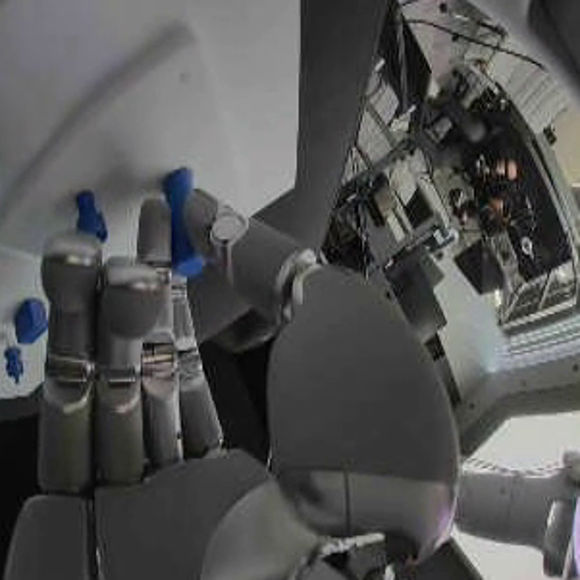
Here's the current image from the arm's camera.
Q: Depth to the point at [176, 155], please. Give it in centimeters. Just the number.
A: 11.7
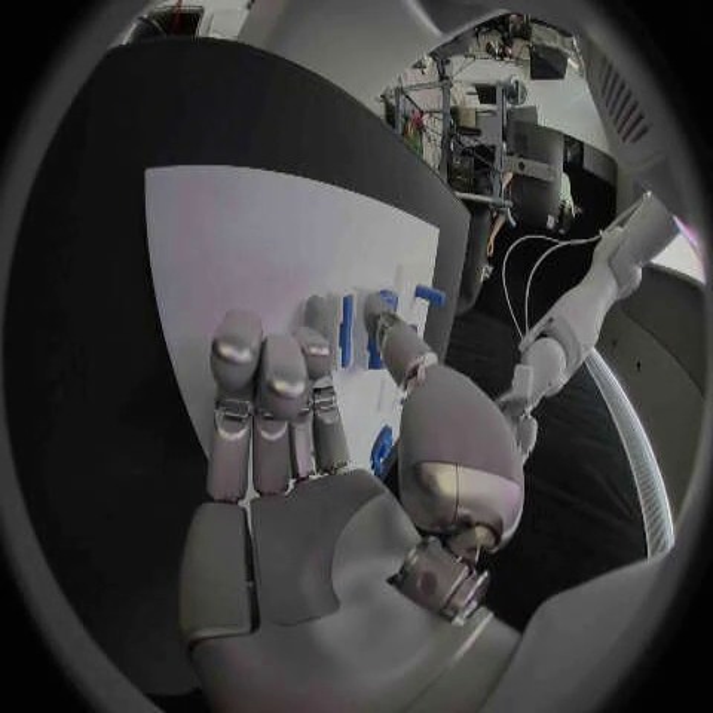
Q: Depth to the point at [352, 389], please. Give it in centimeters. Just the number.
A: 21.7
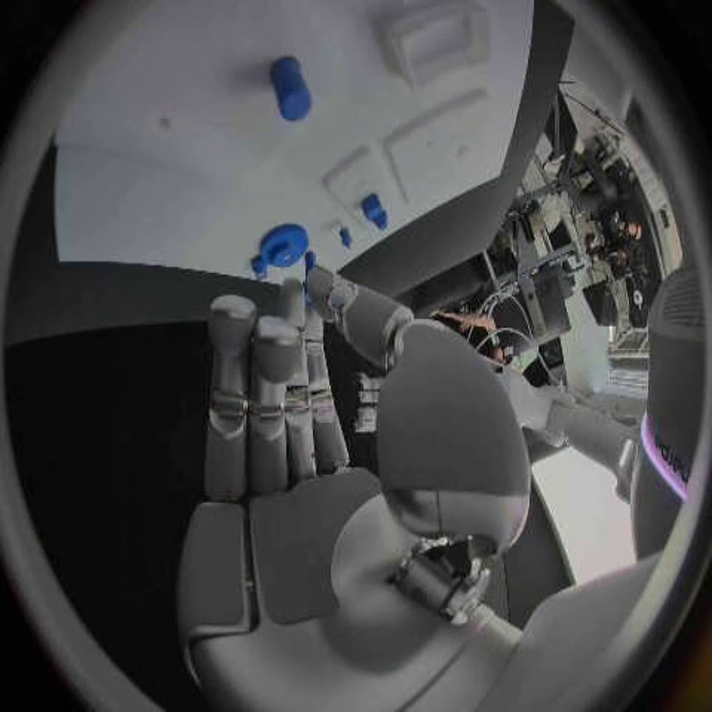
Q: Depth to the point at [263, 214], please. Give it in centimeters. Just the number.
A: 17.6
